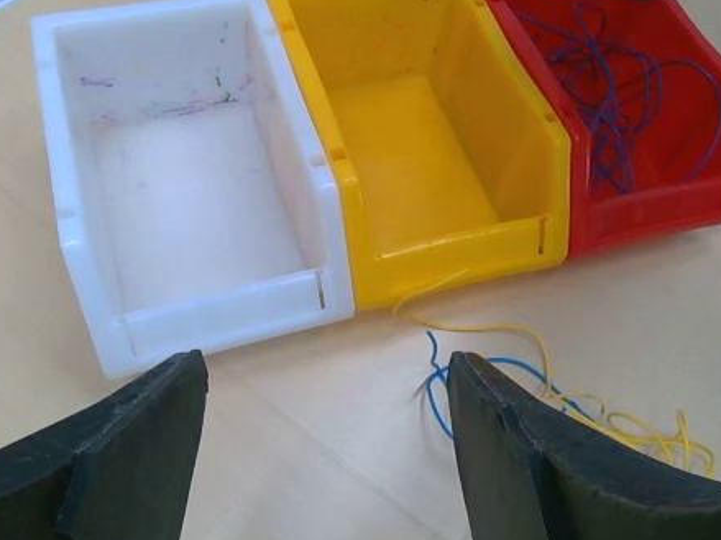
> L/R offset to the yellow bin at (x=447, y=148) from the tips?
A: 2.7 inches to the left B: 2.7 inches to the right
B: 2.7 inches to the right
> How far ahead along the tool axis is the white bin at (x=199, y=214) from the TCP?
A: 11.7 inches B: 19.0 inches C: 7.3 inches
C: 7.3 inches
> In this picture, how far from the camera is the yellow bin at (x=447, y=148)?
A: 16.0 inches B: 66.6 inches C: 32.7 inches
A: 16.0 inches
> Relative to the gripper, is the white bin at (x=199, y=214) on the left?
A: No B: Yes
B: Yes
